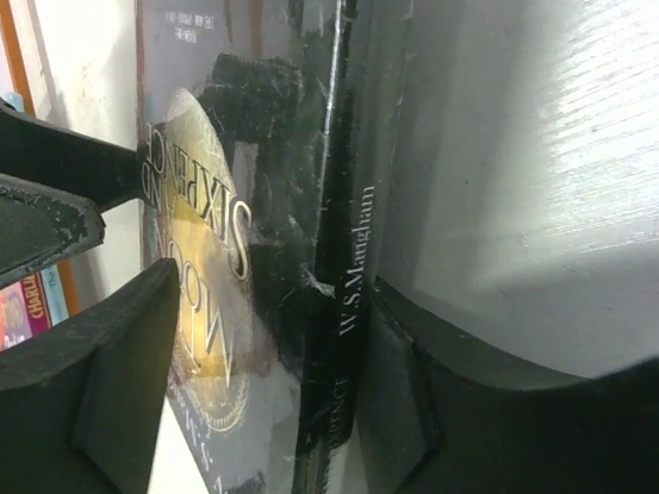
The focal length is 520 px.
- end effector to the cover @ (274, 0) axial (cm): 1.7
- hand lateral shift for the cover @ (274, 0) (cm): right 0.4
